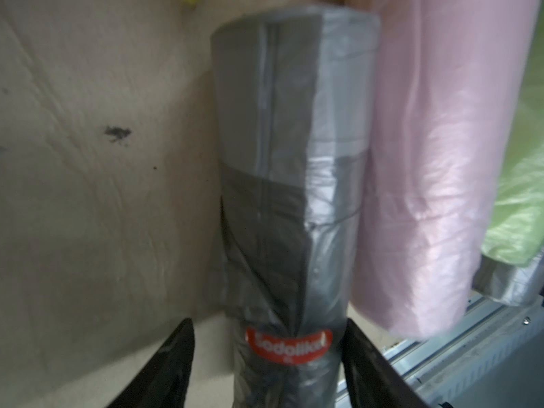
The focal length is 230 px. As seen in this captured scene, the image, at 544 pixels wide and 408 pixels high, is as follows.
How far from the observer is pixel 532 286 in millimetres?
127

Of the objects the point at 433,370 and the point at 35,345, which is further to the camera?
the point at 433,370

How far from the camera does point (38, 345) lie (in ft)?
0.26

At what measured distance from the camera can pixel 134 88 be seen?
67mm

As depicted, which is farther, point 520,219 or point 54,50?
point 520,219

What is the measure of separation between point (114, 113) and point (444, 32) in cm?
9.3

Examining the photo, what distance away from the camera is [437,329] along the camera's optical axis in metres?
0.09

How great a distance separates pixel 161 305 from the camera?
3.65 inches

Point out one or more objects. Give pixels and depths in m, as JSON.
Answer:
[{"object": "pink roll", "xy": [421, 177], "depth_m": 0.072}]

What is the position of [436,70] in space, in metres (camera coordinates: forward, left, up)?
(0.062, -0.044, 0.034)

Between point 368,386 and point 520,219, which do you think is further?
point 520,219

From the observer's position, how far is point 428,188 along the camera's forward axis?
0.238 feet

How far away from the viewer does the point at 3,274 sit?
2.73 inches

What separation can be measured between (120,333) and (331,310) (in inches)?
3.23

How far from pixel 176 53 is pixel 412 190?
0.274 feet

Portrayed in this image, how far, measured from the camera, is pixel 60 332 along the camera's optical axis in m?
0.08

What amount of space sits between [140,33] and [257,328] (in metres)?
0.09

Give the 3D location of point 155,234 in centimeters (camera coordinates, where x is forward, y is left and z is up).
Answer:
(8.3, 4.3, -1.0)
